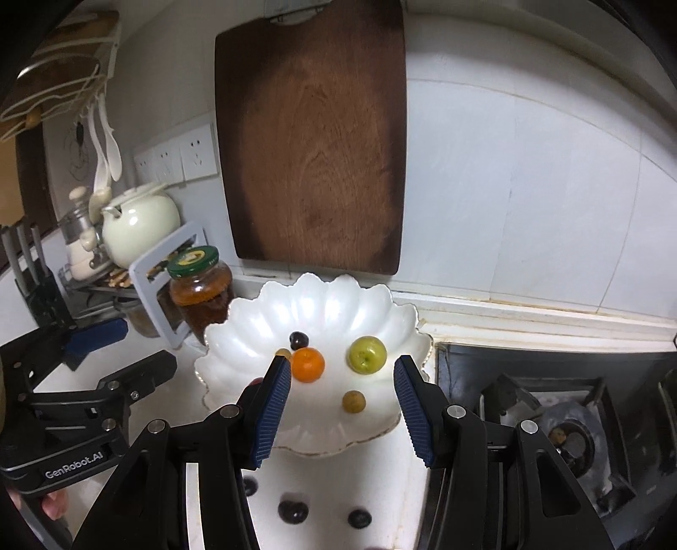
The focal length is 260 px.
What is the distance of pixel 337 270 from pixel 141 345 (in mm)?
403

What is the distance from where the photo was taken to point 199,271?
0.313 m

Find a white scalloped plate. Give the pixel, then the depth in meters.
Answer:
(237, 338), 0.348 meters

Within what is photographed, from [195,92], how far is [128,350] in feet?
1.585

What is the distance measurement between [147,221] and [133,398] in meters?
0.354

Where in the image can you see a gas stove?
(558, 423)

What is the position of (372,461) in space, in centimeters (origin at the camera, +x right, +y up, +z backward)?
(3.3, -18.1, -23.4)

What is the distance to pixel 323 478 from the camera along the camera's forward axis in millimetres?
220

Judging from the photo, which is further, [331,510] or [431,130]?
[431,130]

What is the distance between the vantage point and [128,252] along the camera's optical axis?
1.044 ft

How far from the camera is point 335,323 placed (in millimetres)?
402

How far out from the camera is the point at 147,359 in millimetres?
111

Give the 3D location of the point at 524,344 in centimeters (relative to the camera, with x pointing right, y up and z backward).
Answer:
(29.7, -8.8, -34.5)

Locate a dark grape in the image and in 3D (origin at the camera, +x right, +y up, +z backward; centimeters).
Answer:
[298,339], at (-6.0, -6.8, -35.4)

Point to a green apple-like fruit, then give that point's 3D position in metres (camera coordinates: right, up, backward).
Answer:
[367, 354], at (0.030, -0.076, -0.304)

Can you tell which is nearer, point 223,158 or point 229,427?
point 229,427

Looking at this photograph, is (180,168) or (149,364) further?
(180,168)

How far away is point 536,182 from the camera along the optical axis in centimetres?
25.4

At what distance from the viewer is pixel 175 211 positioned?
380mm

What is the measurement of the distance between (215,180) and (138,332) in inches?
12.97

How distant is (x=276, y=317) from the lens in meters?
0.391
